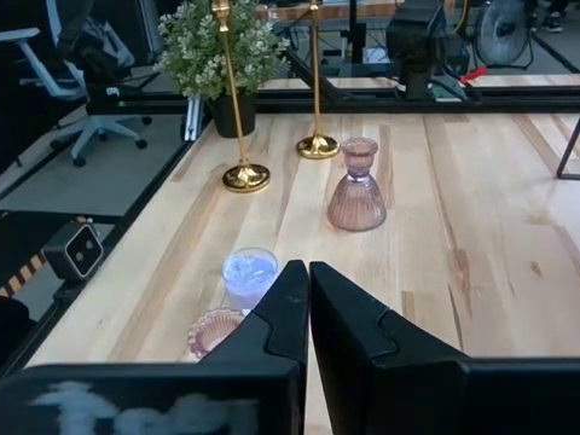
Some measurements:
In this image, the spot at 46,187 is behind the spot at 518,196 by roughly 172 cm.
Checking the spot at 1,96 against the spot at 189,235, the farther from the camera turns out to be the spot at 1,96.
Straight-line distance, the spot at 518,196 to the spot at 131,162: 228 cm.
Of the two, the spot at 412,143 and the spot at 131,162, the farther is the spot at 131,162.
Looking through the camera, the spot at 135,138 is about 256 cm away.
The vector from the spot at 412,143 to the spot at 46,187 has a length of 224 cm.
The estimated distance from the spot at 1,96 to the spot at 189,235 is 247 cm.
